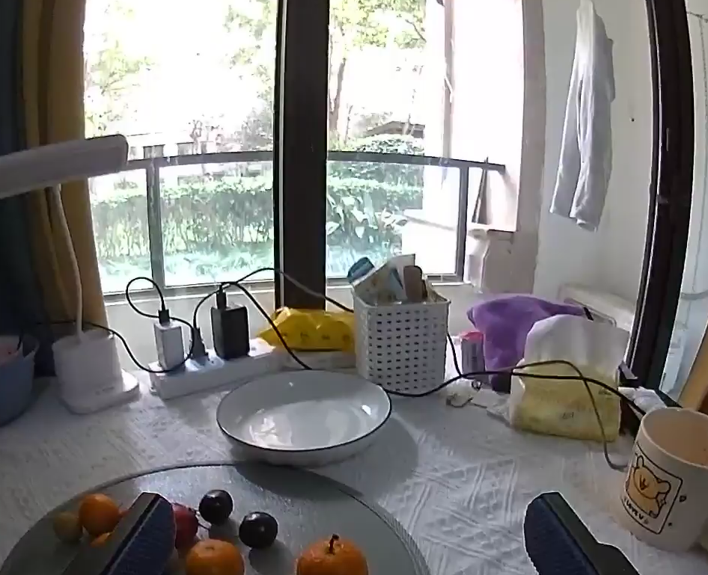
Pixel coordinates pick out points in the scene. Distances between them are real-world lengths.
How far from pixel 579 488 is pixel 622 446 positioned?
89 mm

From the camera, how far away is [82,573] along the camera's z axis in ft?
0.208

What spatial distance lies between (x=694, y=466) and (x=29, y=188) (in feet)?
1.945

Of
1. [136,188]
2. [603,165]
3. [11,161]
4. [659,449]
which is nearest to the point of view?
[659,449]

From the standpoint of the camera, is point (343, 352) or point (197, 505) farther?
point (343, 352)

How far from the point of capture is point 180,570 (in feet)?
0.826

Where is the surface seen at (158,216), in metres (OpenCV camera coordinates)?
(-0.818, -0.323, 1.819)

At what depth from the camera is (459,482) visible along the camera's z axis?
34.7 cm

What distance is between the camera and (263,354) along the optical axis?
1.903ft

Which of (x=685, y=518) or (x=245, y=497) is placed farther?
(x=245, y=497)

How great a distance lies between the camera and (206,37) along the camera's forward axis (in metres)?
1.411

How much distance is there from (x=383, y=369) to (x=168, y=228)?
5.295 feet

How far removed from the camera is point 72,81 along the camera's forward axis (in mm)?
438

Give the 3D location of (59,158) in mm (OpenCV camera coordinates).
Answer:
(-271, -133, 359)

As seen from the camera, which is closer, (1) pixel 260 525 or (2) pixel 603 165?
(1) pixel 260 525

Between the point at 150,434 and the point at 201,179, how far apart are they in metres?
1.545

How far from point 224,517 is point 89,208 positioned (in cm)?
42.8

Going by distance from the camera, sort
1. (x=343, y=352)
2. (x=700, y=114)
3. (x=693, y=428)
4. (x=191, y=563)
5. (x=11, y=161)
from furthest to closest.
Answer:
(x=700, y=114) → (x=343, y=352) → (x=11, y=161) → (x=693, y=428) → (x=191, y=563)

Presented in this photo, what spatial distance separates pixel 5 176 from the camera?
330 millimetres

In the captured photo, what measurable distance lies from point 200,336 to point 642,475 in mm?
514

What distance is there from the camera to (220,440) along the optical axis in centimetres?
41.8

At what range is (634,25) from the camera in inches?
47.62

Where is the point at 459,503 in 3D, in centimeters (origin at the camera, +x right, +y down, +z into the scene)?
(8.4, 16.5, 32.3)
